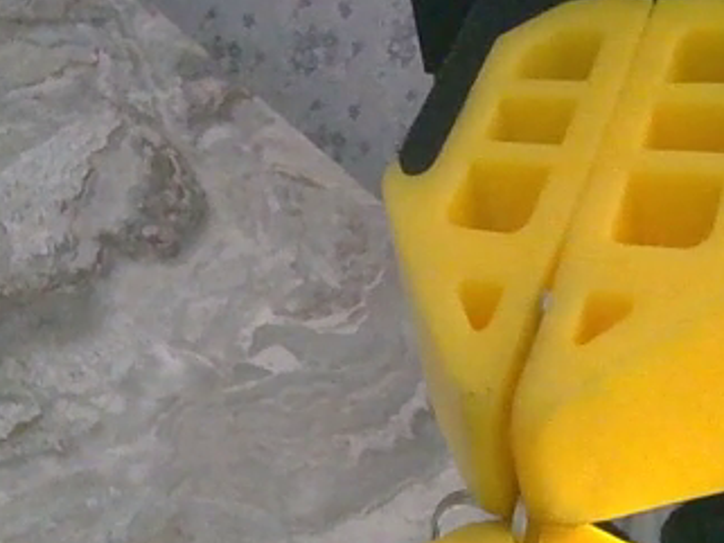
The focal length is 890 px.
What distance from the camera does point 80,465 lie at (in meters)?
0.418

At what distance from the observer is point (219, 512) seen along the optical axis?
0.444 m

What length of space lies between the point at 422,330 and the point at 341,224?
1.890 feet

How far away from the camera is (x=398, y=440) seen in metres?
0.549

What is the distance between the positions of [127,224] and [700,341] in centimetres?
48.9

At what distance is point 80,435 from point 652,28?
0.377 meters

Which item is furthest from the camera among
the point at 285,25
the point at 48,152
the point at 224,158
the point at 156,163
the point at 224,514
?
the point at 285,25

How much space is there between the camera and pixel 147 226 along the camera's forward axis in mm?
547

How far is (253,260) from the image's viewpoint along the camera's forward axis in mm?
584

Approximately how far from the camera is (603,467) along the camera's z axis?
0.083m

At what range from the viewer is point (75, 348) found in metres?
0.460

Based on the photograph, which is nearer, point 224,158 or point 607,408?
point 607,408

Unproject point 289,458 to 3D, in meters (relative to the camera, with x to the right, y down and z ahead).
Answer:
(-0.037, 0.100, 0.490)

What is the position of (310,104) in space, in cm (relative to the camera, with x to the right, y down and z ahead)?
(-4.3, -14.5, 78.3)

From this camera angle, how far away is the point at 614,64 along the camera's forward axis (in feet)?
0.336

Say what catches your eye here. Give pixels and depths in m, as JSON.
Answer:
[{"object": "table", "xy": [120, 379], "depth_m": 0.462}]

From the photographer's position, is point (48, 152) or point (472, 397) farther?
point (48, 152)
